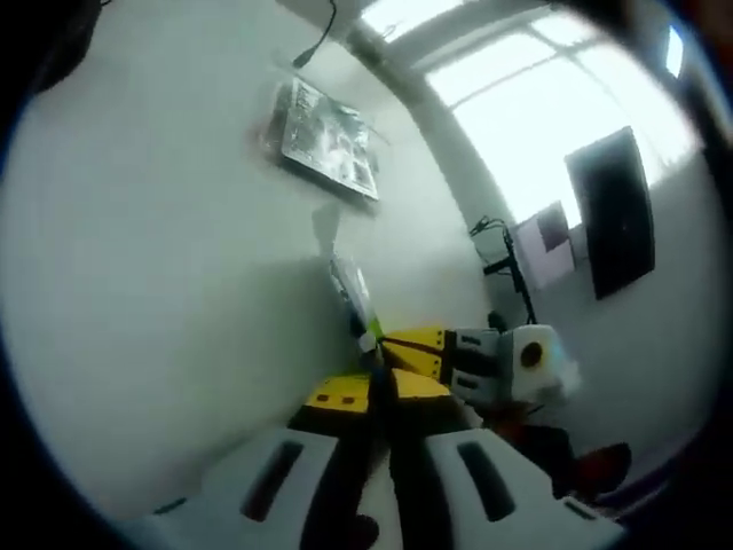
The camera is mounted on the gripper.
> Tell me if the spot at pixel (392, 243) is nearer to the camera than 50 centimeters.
Yes.
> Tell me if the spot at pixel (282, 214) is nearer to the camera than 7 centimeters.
No.
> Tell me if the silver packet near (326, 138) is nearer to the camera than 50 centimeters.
Yes.
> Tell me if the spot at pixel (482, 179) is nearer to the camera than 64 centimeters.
No.
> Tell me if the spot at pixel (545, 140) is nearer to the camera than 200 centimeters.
Yes.
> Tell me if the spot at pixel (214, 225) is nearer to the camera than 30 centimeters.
Yes.
